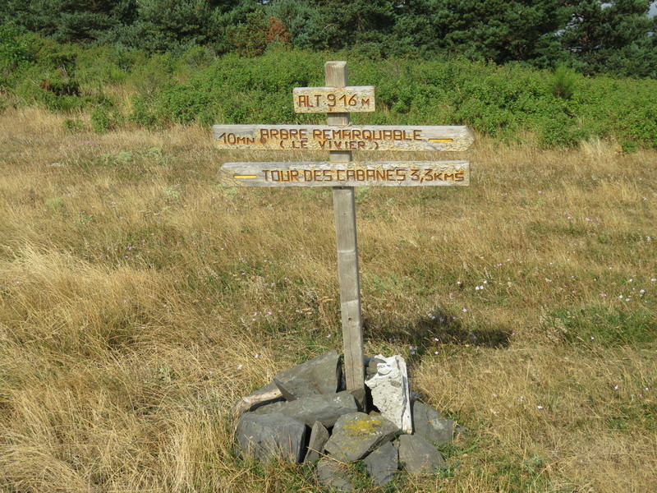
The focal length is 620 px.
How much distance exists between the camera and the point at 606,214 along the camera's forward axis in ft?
24.4

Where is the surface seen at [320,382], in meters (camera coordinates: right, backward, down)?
(-0.05, -3.87, 0.84)

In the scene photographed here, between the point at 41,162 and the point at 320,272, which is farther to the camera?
the point at 41,162

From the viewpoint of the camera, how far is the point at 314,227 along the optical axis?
712 cm

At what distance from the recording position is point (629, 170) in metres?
9.73

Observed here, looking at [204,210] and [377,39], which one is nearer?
[204,210]

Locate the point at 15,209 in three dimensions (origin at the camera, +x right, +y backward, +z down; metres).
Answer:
(-3.83, -7.64, -0.45)

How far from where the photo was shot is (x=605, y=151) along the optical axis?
10758mm

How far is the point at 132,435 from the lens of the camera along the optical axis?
11.7 ft

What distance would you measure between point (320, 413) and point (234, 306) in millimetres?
1898

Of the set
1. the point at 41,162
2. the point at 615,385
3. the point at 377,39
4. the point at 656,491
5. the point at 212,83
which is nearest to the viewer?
the point at 656,491

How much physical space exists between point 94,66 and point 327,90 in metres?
18.6

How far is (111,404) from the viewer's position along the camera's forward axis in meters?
3.79

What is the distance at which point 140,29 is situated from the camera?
28.8 meters

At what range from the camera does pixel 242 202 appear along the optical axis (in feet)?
27.6

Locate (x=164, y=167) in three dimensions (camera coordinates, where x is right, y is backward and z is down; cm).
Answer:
(-273, -1042, -132)

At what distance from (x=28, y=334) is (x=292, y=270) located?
2.31 metres

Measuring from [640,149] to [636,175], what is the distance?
1.80m

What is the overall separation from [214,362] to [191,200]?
423 centimetres

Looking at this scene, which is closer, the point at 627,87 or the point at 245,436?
the point at 245,436

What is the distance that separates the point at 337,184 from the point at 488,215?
14.5 ft

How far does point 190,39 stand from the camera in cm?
2791

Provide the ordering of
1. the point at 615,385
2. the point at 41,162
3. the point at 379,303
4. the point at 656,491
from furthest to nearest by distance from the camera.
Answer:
the point at 41,162 > the point at 379,303 > the point at 615,385 > the point at 656,491
